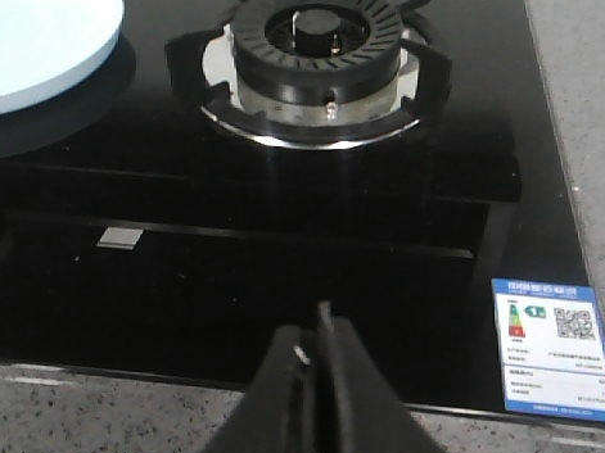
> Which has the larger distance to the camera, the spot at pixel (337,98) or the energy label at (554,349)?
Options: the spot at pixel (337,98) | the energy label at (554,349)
the spot at pixel (337,98)
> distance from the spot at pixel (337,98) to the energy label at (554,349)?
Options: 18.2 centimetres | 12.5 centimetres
18.2 centimetres
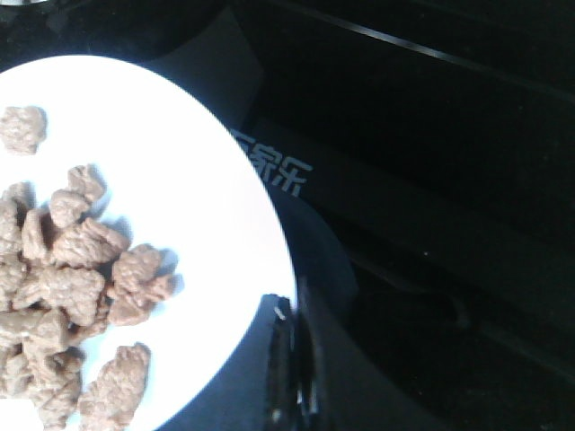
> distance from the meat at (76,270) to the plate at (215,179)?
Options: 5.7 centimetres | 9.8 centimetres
5.7 centimetres
